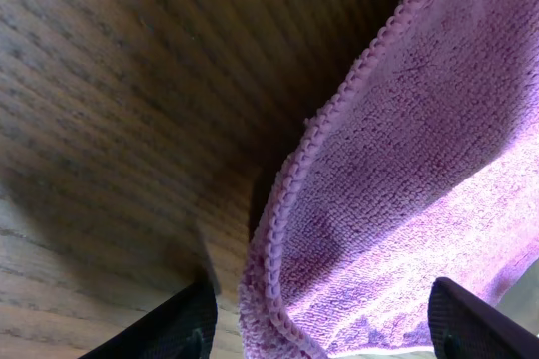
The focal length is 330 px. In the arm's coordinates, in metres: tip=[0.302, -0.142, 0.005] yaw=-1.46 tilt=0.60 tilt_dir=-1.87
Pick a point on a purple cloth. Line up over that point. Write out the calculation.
Purple cloth: pixel (465, 148)
Spot straight below the gripper: (299, 276)
Offset right in the image ~ 0.057 m
Offset up in the image ~ 0.032 m
Image right, in the arm's axes = (cos(yaw), sin(yaw)) = (cos(-1.46), sin(-1.46)) = (0.111, -0.994)
Image up, in the arm's axes = (-sin(yaw), cos(yaw)) = (0.994, 0.111)
Move = offset right * image right + offset up * image up = 0.057 * (0.111, -0.994) + 0.032 * (0.994, 0.111) = (0.038, -0.053) m
Target = tip + move = (0.302, -0.142) + (0.038, -0.053) = (0.340, -0.195) m
Distance to move = sqrt(0.038**2 + (-0.053)**2) = 0.065 m
Lined up to begin with (within 0.02 m)? 0.065 >= 0.02, so no
